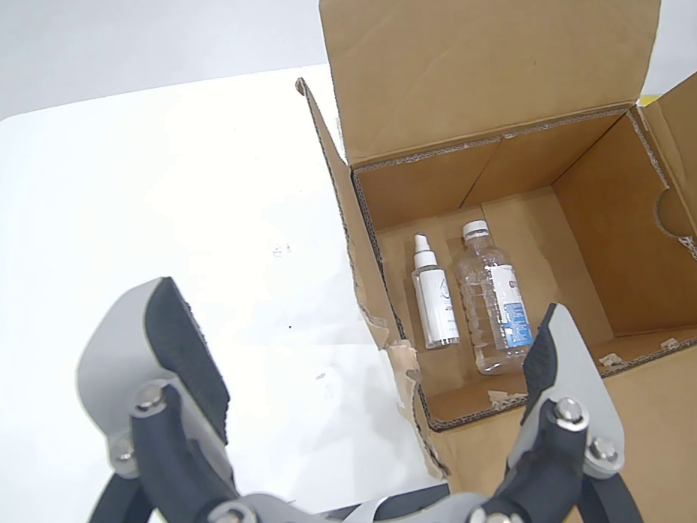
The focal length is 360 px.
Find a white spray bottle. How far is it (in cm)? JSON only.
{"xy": [434, 303], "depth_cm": 41.4}
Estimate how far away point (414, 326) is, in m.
0.45
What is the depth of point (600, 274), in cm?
45.2
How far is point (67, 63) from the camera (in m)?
1.20
